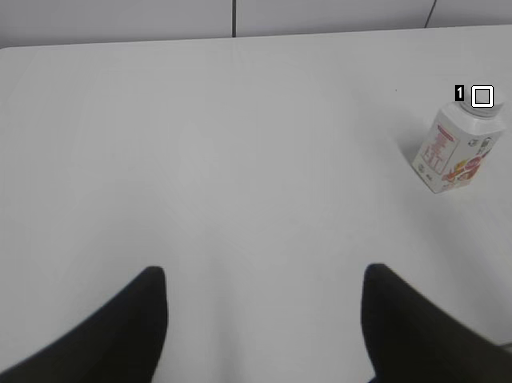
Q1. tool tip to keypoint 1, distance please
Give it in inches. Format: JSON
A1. {"estimate_in": 15.5}

